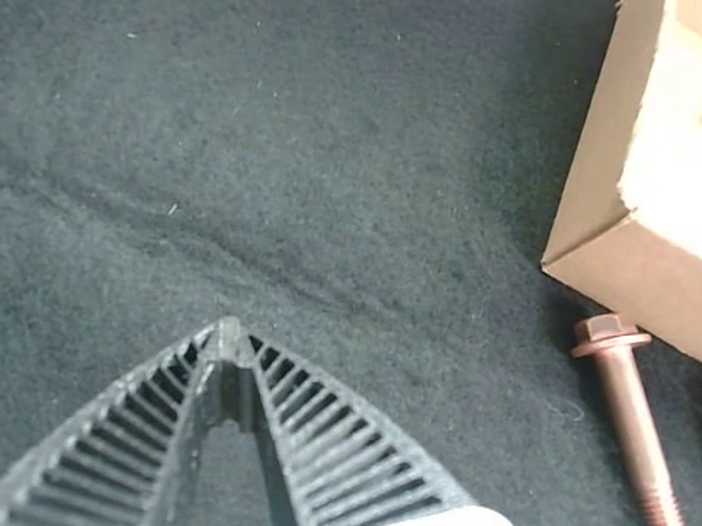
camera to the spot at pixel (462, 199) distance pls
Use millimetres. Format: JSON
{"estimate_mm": 198}

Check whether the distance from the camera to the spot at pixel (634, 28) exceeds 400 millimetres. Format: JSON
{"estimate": false}

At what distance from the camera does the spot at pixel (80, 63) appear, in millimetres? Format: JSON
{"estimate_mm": 172}

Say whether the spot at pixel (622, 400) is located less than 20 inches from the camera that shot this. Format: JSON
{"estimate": true}

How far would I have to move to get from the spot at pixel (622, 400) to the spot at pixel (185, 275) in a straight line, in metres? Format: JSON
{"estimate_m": 0.117}

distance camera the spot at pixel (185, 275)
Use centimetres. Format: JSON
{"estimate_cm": 15.8}

